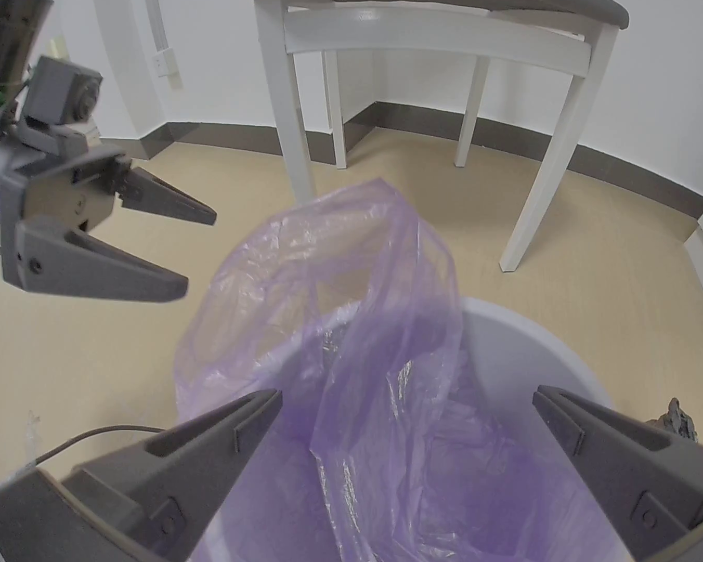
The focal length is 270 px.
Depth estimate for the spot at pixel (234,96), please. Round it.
68 centimeters
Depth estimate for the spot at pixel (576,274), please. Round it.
42 centimeters
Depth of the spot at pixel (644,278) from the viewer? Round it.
38 centimeters
